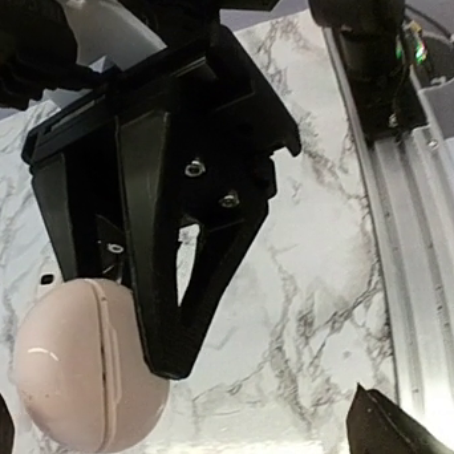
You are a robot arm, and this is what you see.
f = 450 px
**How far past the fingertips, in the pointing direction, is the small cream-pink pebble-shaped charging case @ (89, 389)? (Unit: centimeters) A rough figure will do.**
1

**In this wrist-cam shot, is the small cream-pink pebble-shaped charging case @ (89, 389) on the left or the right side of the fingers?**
left

